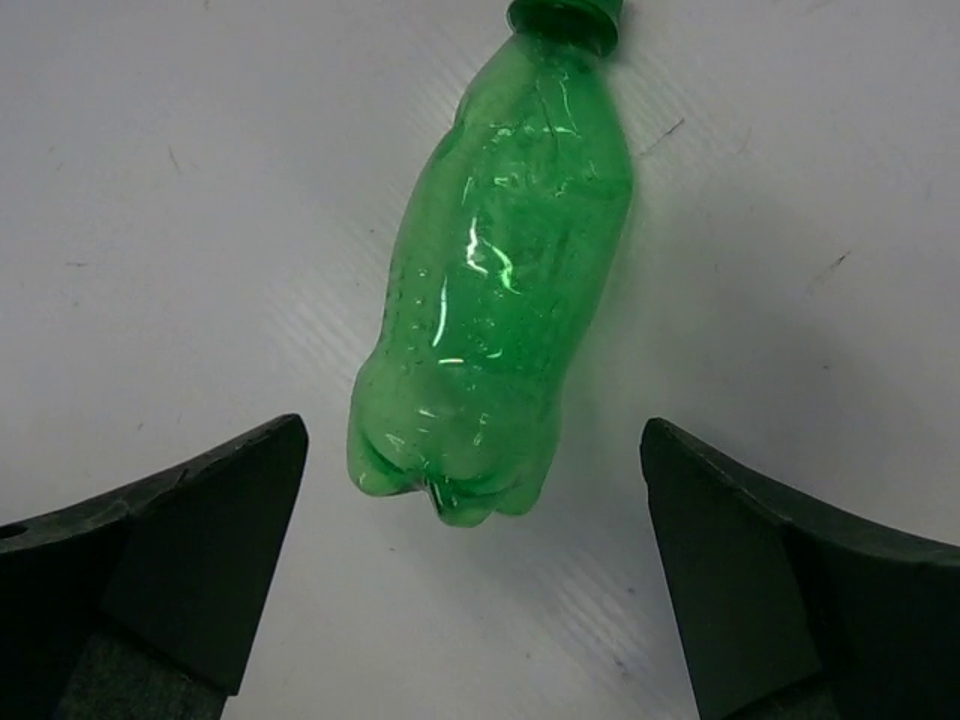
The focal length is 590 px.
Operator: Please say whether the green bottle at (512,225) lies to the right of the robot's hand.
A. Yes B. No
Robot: A. Yes
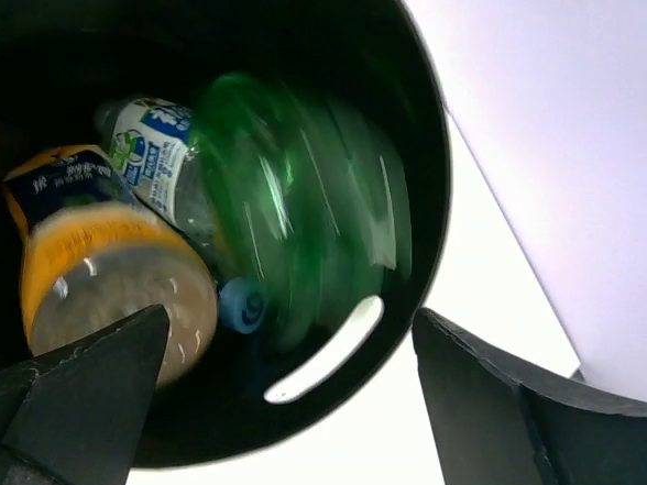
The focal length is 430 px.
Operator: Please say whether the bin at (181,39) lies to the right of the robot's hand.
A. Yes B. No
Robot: B. No
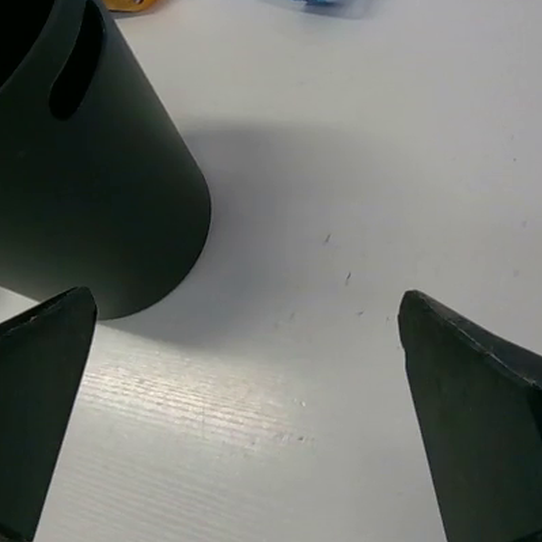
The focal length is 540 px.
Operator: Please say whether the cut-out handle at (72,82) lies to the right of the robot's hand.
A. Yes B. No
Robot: B. No
